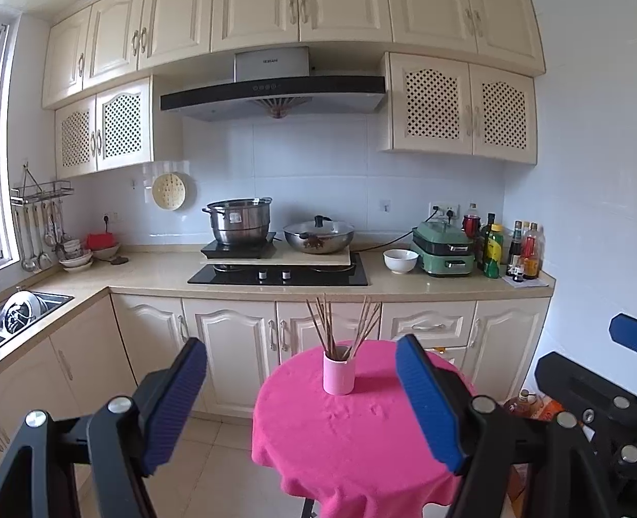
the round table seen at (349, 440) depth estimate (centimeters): 58
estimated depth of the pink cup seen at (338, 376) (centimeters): 71
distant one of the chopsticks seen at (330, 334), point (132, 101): point (132, 101)
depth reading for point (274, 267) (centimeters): 129
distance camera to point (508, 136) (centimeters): 115
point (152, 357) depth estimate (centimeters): 130
